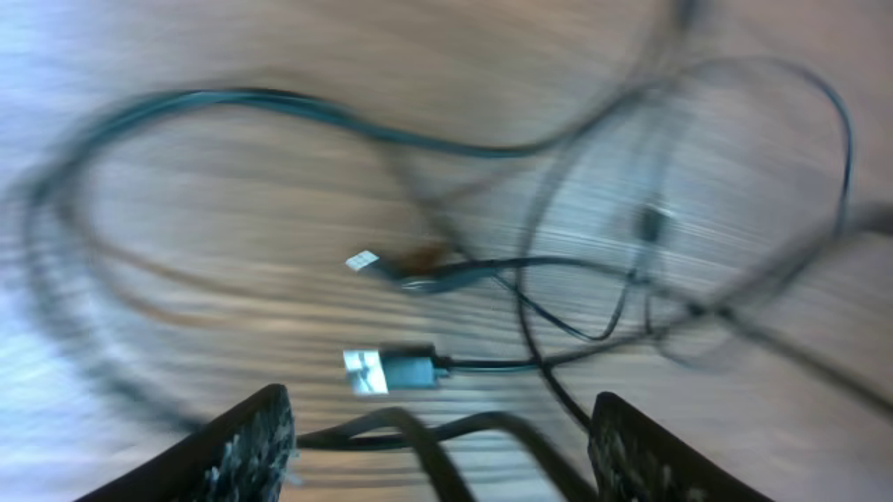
To grasp the plug at (405,367), the jaws have to slide left.
In the pointing direction, the distance still to close between the jaws and the plug at (405,367) is 0.110 metres.
